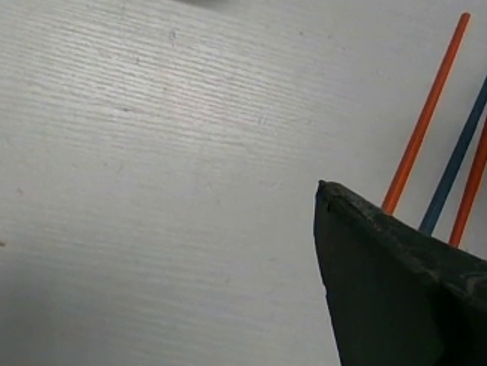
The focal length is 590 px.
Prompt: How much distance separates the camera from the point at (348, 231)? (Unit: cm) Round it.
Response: It's roughly 12 cm from the lens.

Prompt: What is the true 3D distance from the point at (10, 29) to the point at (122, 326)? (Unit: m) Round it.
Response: Close to 0.18 m.

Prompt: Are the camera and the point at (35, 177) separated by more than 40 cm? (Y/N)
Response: N

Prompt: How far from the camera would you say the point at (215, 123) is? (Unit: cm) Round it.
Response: Around 34 cm.

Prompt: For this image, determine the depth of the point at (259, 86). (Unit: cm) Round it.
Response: Depth: 35 cm.

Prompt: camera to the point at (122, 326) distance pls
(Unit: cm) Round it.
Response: Looks like 33 cm.

